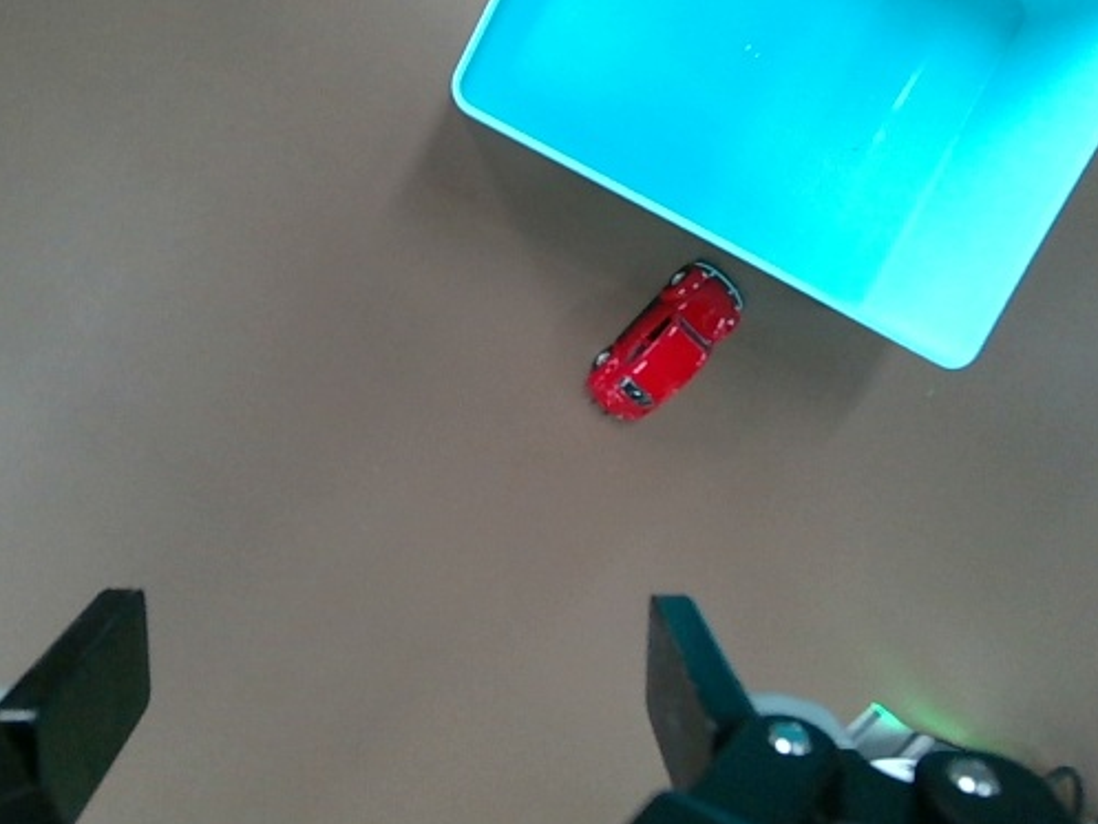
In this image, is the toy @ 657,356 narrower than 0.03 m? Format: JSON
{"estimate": false}
